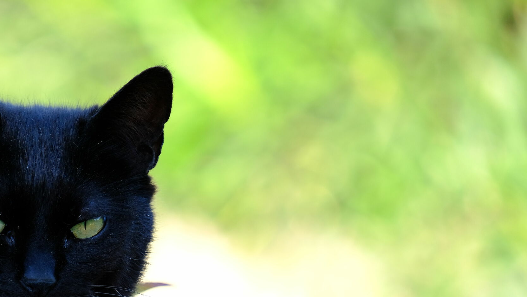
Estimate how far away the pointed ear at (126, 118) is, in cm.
260.0
